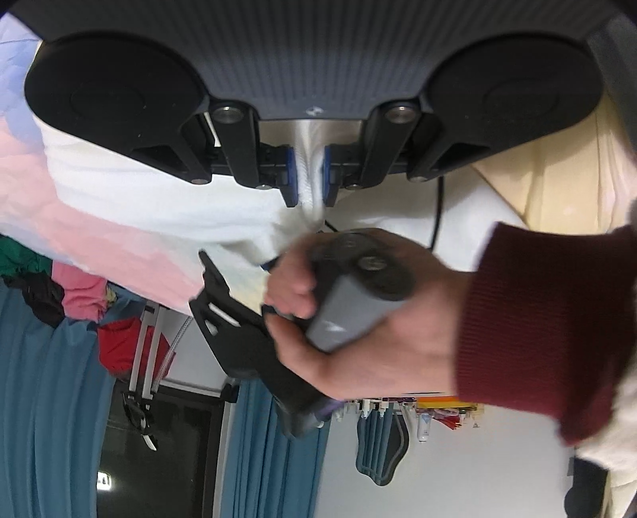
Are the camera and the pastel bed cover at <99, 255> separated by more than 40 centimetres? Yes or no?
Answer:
yes
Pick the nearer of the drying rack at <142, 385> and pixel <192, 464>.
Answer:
the drying rack at <142, 385>
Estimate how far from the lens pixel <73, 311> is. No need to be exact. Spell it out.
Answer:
one hundred thirteen centimetres
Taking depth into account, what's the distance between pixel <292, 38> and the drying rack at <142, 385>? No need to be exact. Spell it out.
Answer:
one hundred thirty-two centimetres
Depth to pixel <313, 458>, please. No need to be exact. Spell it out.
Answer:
one hundred ninety centimetres
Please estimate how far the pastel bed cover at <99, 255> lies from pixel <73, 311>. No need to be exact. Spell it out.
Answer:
one hundred four centimetres
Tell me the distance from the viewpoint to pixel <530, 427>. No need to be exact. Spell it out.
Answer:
ninety-nine centimetres
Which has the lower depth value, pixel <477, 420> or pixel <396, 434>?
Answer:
pixel <477, 420>
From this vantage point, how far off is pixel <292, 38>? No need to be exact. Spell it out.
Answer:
four centimetres
